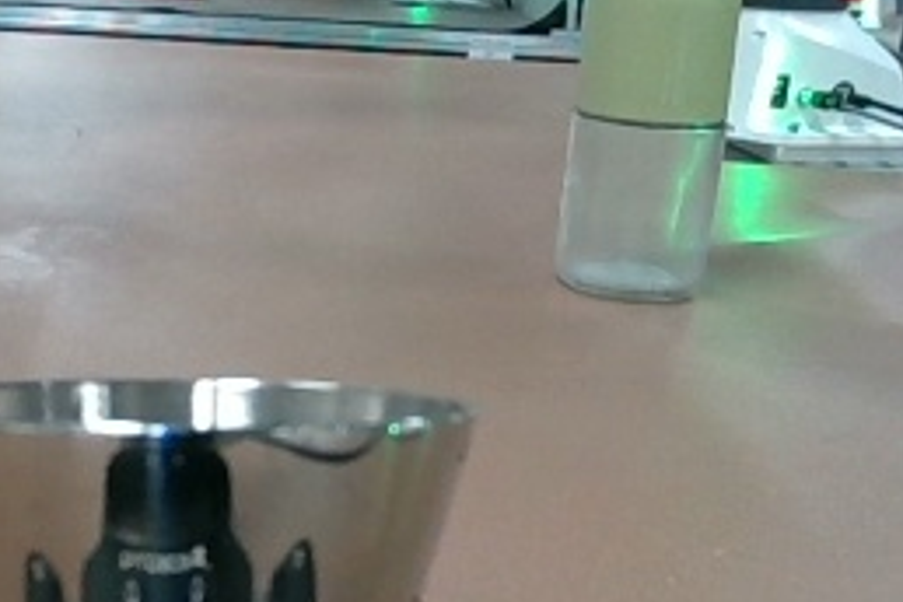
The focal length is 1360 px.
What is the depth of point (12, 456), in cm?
9.9
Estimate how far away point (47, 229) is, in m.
0.717
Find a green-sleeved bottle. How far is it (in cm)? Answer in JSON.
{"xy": [663, 26], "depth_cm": 59.9}
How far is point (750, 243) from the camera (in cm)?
76.9
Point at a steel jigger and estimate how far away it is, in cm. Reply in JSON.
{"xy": [176, 533], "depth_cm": 9.7}
